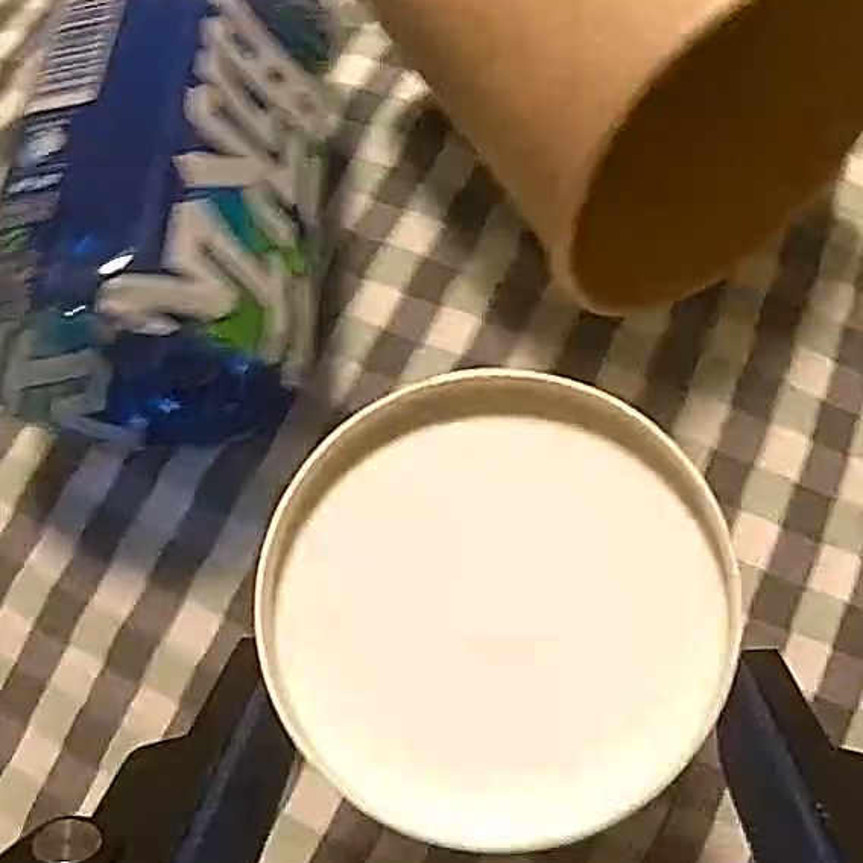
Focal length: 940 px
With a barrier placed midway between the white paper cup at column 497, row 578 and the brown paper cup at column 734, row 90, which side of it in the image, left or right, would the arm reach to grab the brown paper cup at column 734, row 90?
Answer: right
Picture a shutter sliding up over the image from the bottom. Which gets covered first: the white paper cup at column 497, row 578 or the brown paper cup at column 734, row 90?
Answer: the white paper cup
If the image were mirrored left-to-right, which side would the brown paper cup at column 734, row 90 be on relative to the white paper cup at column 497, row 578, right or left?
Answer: left
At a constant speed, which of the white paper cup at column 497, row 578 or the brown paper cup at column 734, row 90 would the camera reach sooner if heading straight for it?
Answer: the white paper cup
